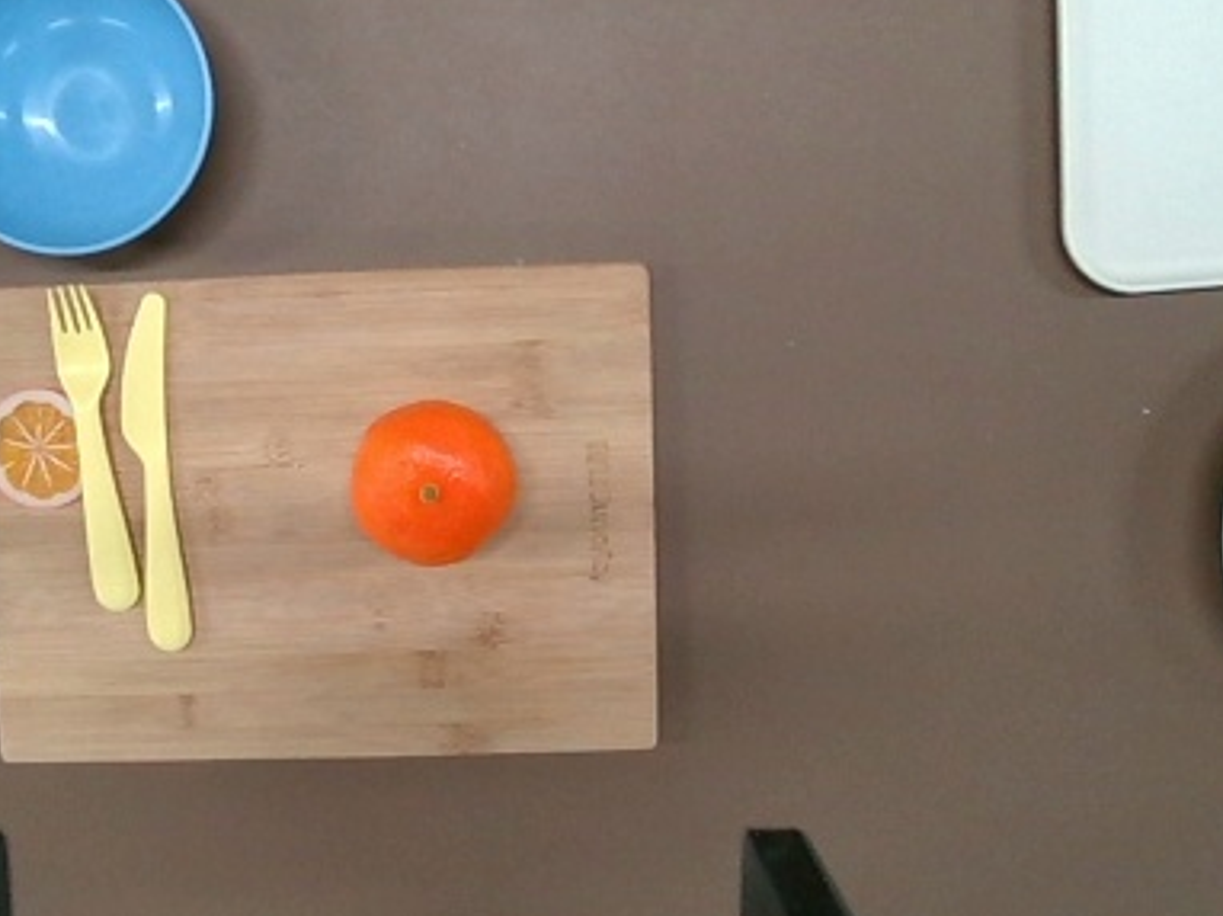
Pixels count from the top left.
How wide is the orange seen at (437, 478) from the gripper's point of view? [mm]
72 mm

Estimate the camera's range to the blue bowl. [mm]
577 mm

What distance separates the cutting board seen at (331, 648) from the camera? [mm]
606 mm

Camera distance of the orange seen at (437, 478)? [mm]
536 mm

